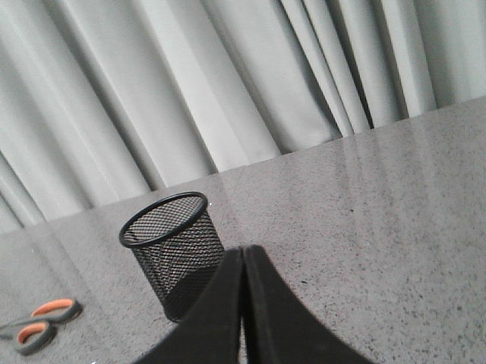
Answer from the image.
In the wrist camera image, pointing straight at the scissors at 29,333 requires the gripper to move down.
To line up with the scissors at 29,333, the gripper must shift left.
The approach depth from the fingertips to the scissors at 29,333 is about 9.7 inches.
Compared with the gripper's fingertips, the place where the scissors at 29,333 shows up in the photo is lower.
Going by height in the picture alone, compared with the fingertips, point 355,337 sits lower.
